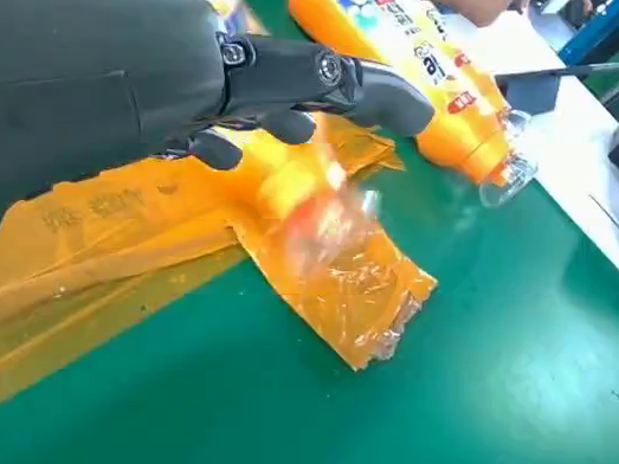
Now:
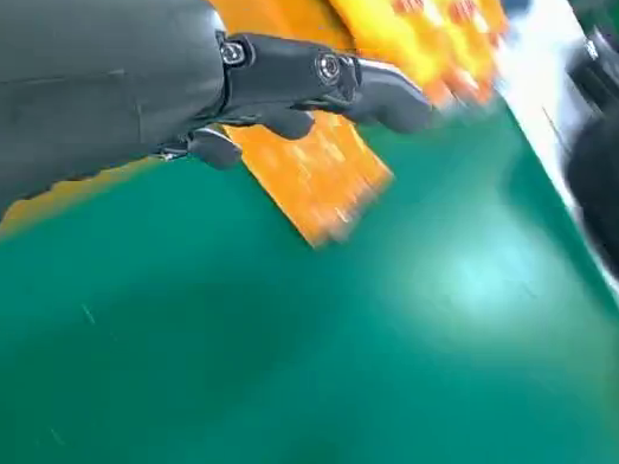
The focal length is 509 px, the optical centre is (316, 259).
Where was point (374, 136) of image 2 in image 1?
[412, 245]
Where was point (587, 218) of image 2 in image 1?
out of view
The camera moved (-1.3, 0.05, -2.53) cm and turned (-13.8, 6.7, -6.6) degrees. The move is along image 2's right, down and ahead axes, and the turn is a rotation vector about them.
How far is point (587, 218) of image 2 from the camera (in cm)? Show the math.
In image 1: out of view, so can't triangulate
Depth ≈ 70.4 cm
